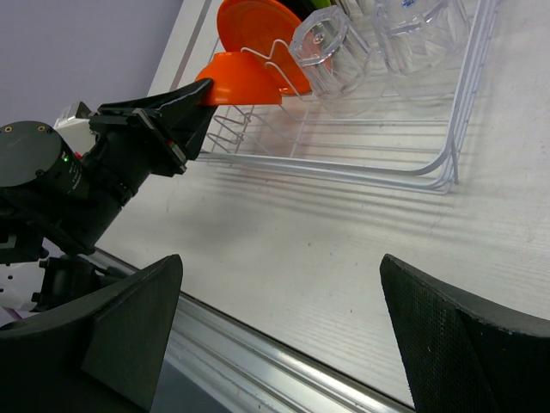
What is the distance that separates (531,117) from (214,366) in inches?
17.09

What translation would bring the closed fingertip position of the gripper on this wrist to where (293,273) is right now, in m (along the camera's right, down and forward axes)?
(0.015, 0.054, 0.250)

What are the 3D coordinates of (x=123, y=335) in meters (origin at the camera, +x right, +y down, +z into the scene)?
(-0.044, 0.035, 0.094)

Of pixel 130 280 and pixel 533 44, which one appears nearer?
pixel 130 280

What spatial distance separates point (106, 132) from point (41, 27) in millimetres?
576

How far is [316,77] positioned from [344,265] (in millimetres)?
196

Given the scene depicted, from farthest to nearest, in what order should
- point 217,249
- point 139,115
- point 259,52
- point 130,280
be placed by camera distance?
1. point 217,249
2. point 259,52
3. point 139,115
4. point 130,280

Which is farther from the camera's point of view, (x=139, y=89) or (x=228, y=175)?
(x=139, y=89)

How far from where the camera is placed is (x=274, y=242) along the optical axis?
17.00 inches

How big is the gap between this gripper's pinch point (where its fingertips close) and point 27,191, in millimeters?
202

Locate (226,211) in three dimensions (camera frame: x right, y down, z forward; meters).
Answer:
(-0.083, -0.001, 0.506)

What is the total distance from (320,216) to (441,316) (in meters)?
0.31

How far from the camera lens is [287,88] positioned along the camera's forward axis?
0.47 m

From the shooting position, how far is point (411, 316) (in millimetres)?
115

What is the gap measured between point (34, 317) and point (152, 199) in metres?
0.60

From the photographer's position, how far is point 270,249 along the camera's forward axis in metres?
0.43

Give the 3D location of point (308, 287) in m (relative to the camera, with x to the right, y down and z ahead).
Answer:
(0.030, 0.085, 0.381)

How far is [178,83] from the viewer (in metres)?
0.73

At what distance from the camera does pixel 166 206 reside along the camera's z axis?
61.2 centimetres

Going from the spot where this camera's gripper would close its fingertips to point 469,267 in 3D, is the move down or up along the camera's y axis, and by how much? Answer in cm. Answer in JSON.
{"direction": "down", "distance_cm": 3.0}

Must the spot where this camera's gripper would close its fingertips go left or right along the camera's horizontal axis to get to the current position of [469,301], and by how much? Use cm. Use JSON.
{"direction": "right", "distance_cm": 5.3}

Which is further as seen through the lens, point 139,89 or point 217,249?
point 139,89

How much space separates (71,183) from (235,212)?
9.96 inches

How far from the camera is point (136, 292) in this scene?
0.10m

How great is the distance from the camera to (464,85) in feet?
0.76

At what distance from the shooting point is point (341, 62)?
12.86 inches

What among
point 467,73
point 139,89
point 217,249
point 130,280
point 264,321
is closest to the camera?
point 130,280
